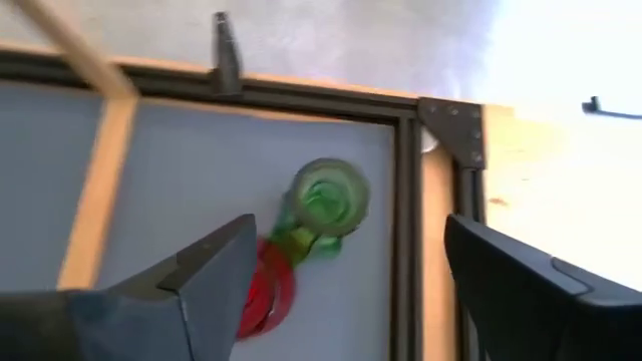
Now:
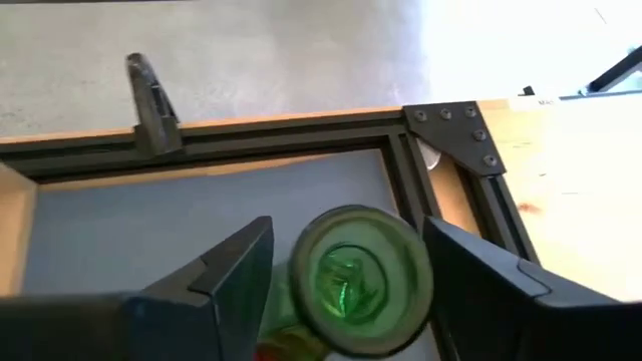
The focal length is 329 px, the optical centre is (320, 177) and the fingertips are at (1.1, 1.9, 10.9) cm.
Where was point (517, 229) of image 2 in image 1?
[478, 212]
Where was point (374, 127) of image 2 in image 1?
[391, 109]
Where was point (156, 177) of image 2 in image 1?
[217, 110]
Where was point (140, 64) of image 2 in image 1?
[225, 22]
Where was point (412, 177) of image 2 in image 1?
[409, 155]
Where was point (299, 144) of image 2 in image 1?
[328, 109]
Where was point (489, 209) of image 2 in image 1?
[462, 193]
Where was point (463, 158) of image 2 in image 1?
[455, 150]
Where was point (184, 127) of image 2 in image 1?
[246, 78]
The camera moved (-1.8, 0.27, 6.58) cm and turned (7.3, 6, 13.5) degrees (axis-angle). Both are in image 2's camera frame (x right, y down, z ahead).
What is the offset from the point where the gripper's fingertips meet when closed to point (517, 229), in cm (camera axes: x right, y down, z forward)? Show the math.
Same point in image 1: (478, 212)
Lens distortion: small
Corrected for the turn = (478, 212) rotated by (-7.3, -6, -13.5) degrees = (448, 219)
Disparity in x = 448 - 517 = -69 px
Pixels from centre = 448 - 320 = 128 px
Depth = (focal length × move right - pixels from centre × move ahead) / disparity = (329 × (-1.8) - 128 × 6.58) / (-69) = (-592.2 - 842.24) / (-69) = -1434.44 / (-69) = 20.8 cm
Right of the camera = (x - centre x) × depth / focal length = (517 - 320) × 20.8 / 329 = 12.5 cm
Down from the camera = (y - centre y) × depth / focal length = (229 - 177) × 20.8 / 329 = 3.3 cm
From the fingertips = (right, down, depth) - fingertips = (12.5, 3.3, 20.8) - (1.1, 1.9, 10.9) = (11.4, 1.4, 9.9) cm
Between the fingers? no
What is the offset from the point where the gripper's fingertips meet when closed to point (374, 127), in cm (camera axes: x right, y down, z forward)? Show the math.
Same point in image 1: (391, 109)
Lens distortion: small
Corrected for the turn = (391, 109) rotated by (-7.3, -6, -13.5) degrees = (343, 142)
Disparity in x = 343 - 374 = -31 px
Pixels from centre = 343 - 320 = 23 px
Depth = (focal length × move right - pixels from centre × move ahead) / disparity = (329 × (-1.8) - 23 × 6.58) / (-31) = (-592.2 - 151.34) / (-31) = -743.54 / (-31) = 24.0 cm
Right of the camera = (x - centre x) × depth / focal length = (374 - 320) × 24.0 / 329 = 3.9 cm
Down from the camera = (y - centre y) × depth / focal length = (127 - 177) × 24.0 / 329 = -3.6 cm
From the fingertips = (right, down, depth) - fingertips = (3.9, -3.6, 24.0) - (1.1, 1.9, 10.9) = (2.8, -5.5, 13.1) cm
Between the fingers? no
